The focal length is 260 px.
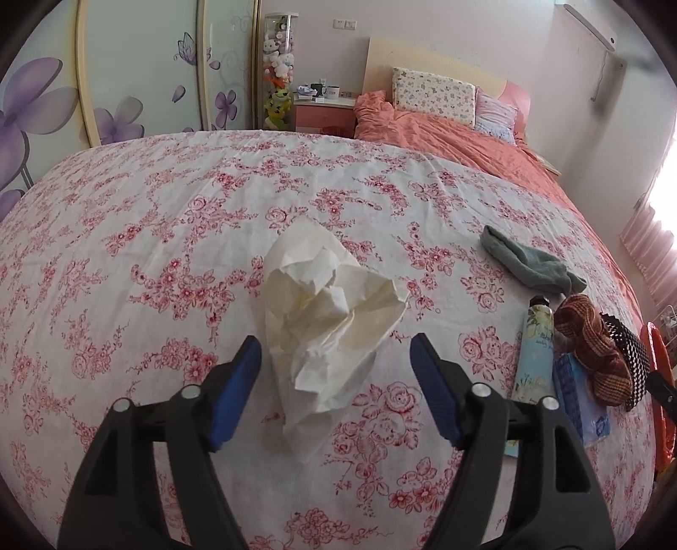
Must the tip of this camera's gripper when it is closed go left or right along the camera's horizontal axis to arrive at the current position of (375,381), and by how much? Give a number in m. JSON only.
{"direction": "right", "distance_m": 0.020}

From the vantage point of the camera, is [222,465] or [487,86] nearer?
[222,465]

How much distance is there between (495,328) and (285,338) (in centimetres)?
13.7

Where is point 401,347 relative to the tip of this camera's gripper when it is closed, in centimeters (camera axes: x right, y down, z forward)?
(3.6, 0.5, 0.6)

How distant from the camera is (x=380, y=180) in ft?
0.830

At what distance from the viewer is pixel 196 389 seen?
2.80 inches

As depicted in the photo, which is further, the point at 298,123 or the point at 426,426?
the point at 298,123

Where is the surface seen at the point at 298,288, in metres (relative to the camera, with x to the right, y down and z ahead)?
(-0.016, 0.005, 0.107)

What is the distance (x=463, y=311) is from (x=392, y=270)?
5.7 cm

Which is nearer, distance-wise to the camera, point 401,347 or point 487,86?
point 401,347

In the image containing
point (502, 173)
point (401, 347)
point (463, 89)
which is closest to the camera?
point (401, 347)

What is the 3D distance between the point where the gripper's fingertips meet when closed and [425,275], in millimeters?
83

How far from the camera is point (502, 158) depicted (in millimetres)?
1242

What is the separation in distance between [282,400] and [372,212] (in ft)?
0.541

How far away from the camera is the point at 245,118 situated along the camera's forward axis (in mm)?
1679

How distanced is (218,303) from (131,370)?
0.069 m

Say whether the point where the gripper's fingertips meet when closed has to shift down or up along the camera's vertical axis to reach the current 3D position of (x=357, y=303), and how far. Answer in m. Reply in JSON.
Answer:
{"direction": "up", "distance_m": 0.023}

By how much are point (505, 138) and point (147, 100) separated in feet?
7.525

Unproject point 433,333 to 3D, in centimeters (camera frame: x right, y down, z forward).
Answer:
(5.7, 3.4, 14.5)

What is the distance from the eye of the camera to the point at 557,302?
17.4cm

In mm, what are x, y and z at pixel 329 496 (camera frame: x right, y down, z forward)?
(-3, 96, 84)

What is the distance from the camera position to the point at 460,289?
0.169 m

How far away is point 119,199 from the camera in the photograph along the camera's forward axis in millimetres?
200

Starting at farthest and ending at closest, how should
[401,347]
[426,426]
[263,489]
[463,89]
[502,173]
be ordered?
[463,89] → [502,173] → [401,347] → [426,426] → [263,489]

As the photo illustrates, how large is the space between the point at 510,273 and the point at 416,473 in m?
0.174

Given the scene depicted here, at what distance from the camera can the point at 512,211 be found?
0.261 m

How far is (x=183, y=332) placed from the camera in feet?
0.411
